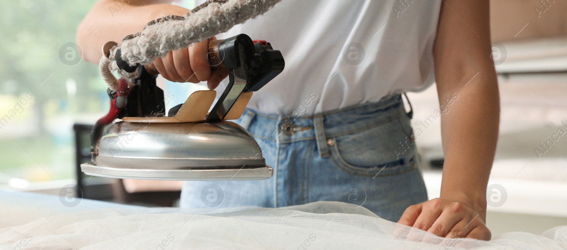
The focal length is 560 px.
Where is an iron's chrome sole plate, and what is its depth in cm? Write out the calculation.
Position in the image: (179, 173)
Edge pixels: (80, 168), (271, 173)
Size in the image = √((271 − 80)² + (173 − 168)²) = 191 px
Physical size ≈ 20.6 cm
Depth = focal length × physical size ÷ size in the image = 560 × 20.6 ÷ 191 = 60.4 cm
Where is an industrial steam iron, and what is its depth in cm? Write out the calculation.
Position in the image: (186, 122)
Edge pixels: (82, 166), (283, 68)
Size in the image = √((283 − 82)² + (166 − 68)²) = 224 px
Physical size ≈ 25.0 cm
Depth = focal length × physical size ÷ size in the image = 560 × 25.0 ÷ 224 = 62.5 cm
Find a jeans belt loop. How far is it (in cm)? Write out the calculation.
Position in the image: (320, 135)
Edge pixels: (317, 114), (324, 157)
Size in the image = √((324 − 317)² + (157 − 114)²) = 44 px
Physical size ≈ 6.1 cm
Depth = focal length × physical size ÷ size in the image = 560 × 6.1 ÷ 44 = 77.6 cm
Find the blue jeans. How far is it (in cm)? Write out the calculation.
Position in the image: (327, 162)
Edge pixels: (185, 183), (416, 151)
Size in the image = √((416 − 185)² + (183 − 151)²) = 233 px
Physical size ≈ 33.9 cm
Depth = focal length × physical size ÷ size in the image = 560 × 33.9 ÷ 233 = 81.5 cm
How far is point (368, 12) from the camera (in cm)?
74.1
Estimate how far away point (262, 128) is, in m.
0.828
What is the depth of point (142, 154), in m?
0.620
